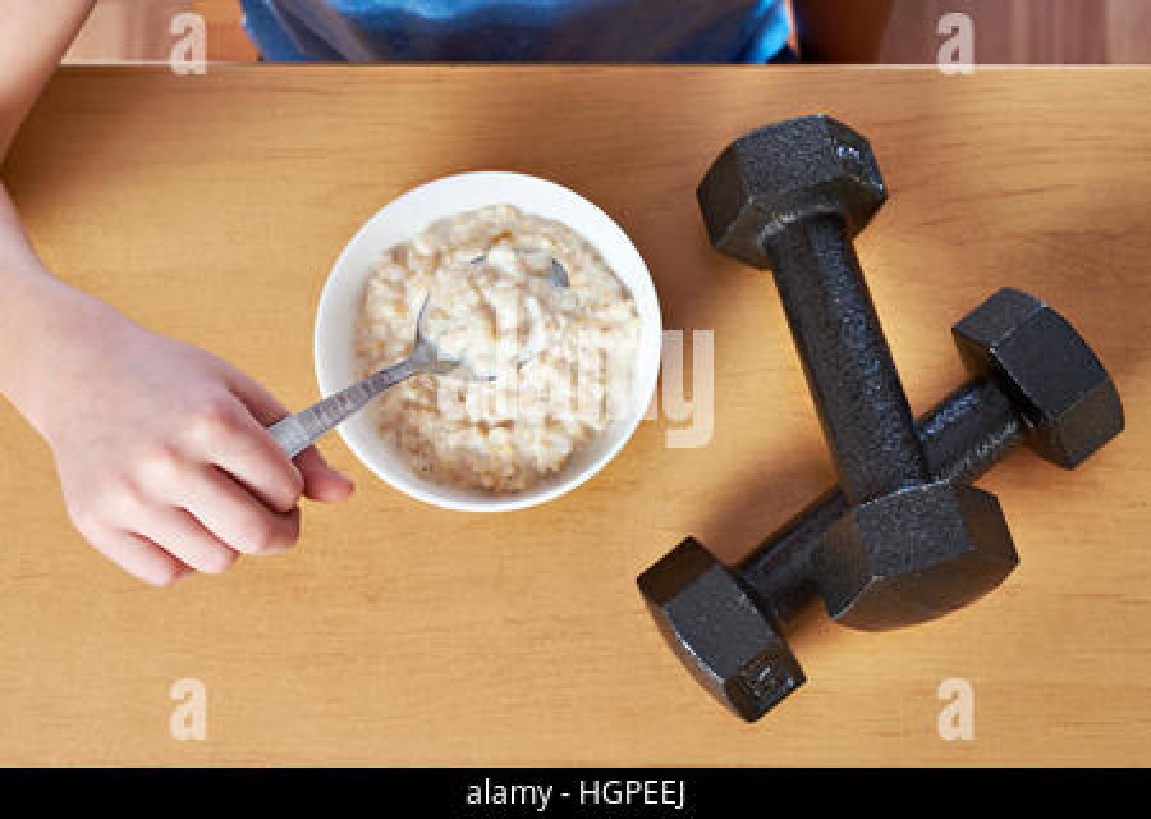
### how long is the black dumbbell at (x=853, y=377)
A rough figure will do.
~193 mm

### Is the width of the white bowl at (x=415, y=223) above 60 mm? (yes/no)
Yes

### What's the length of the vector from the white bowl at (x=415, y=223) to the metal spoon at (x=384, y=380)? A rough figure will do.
~72 mm

